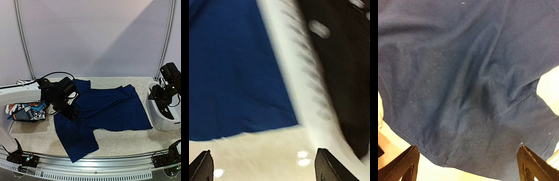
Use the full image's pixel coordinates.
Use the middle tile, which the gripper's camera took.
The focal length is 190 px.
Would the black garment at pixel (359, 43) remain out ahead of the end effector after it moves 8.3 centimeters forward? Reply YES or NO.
YES.
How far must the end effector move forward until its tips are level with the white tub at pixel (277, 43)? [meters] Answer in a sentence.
The along-axis distance from the fingertips to the white tub at pixel (277, 43) works out to 0.075 meters.
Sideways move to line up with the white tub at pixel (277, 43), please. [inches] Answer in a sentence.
Measured left/right from the fingertips, the white tub at pixel (277, 43) sits 0.4 inches to the right.
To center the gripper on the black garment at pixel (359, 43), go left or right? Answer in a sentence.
The black garment at pixel (359, 43) lies to the gripper's right.
